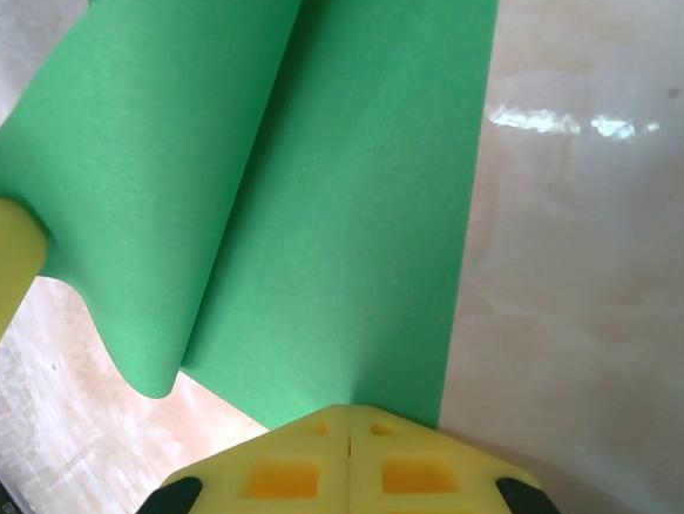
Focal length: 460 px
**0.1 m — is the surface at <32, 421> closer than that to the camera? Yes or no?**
No

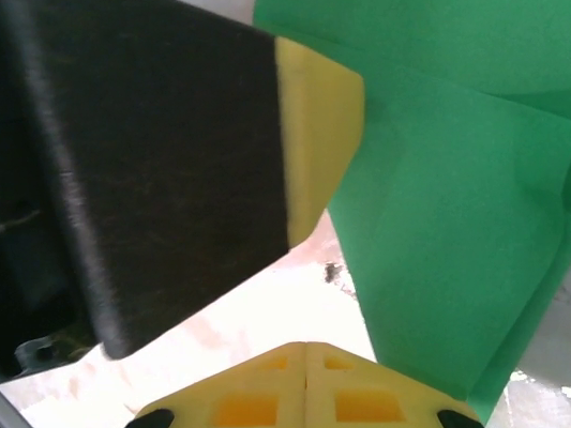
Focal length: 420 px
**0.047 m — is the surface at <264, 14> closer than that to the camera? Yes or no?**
No

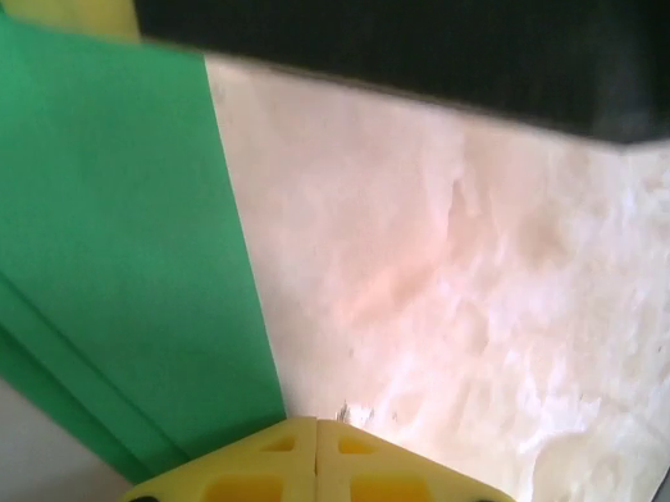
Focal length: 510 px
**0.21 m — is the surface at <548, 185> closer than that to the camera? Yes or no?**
Yes

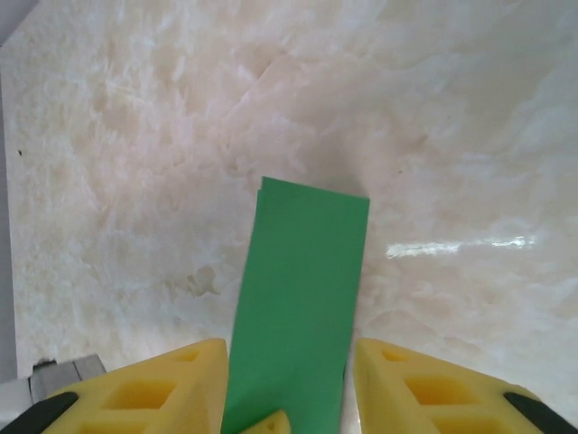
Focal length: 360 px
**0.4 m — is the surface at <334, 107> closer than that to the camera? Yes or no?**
Yes

